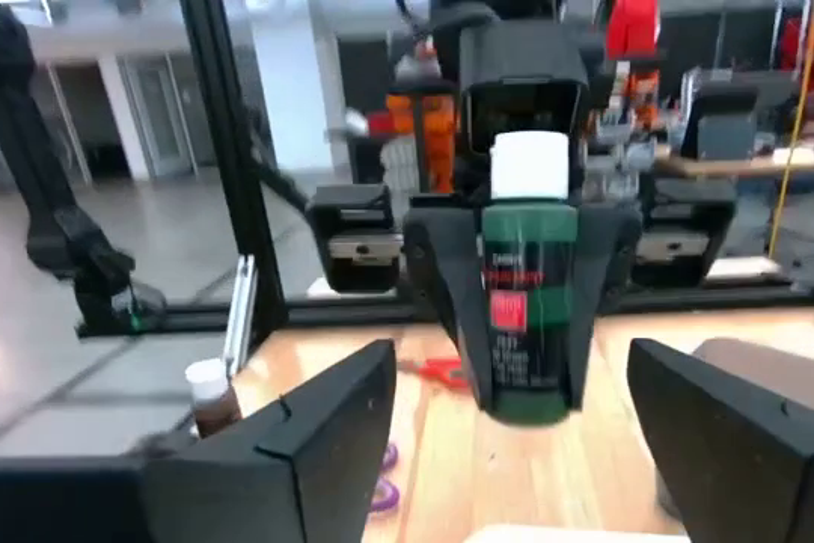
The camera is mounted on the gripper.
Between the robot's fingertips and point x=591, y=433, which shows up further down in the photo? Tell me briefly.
In the photo, point x=591, y=433 appears further down.
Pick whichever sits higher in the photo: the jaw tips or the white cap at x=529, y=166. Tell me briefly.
The white cap at x=529, y=166 is higher in the photo.
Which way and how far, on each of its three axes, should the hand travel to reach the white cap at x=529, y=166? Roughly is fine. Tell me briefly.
Shift 11 millimetres right, 32 millimetres up and 68 millimetres forward.
